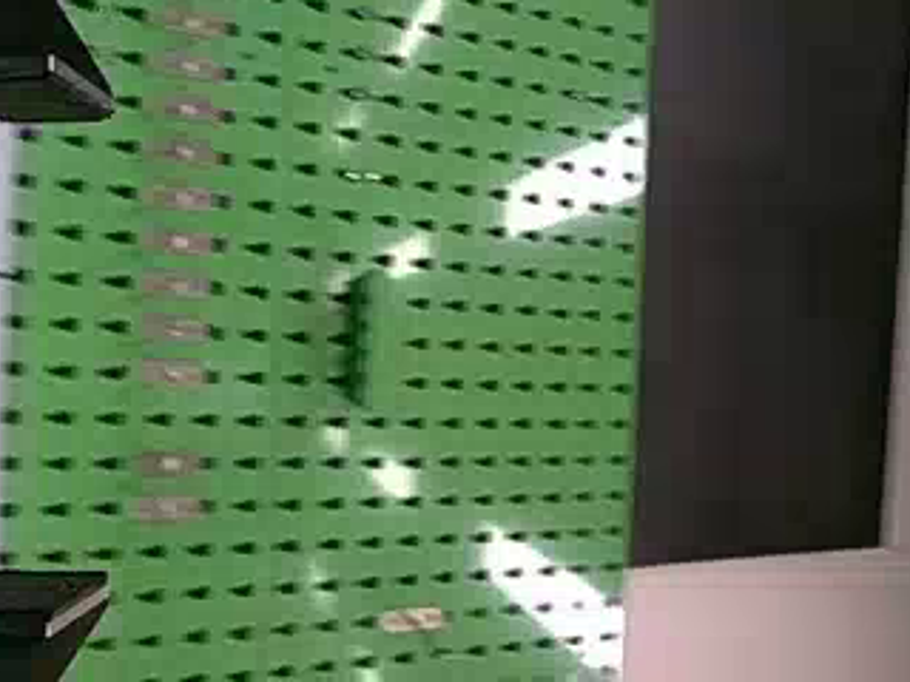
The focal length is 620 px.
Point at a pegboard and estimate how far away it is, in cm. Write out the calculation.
Position in the image: (319, 322)
Edges: (12, 340), (632, 340)
Size in the image = 632 - 12 = 620 px
Physical size ≈ 76.0 cm
Distance from the camera = focal length * physical size / size in the image = 620 * 76.0 / 620 = 76.0 cm
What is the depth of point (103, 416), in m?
0.669
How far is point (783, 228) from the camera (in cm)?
102.0
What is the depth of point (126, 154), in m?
0.672
